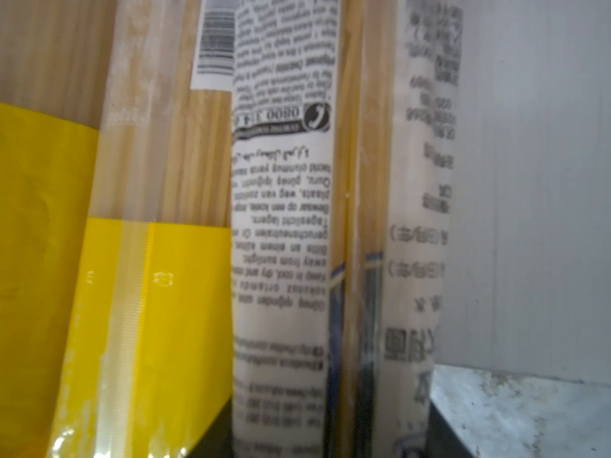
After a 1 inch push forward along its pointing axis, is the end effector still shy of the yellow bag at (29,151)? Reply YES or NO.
YES
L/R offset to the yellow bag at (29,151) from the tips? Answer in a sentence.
Centering the tool tip on the yellow bag at (29,151) calls for a sideways translation of 4.5 inches to the left.
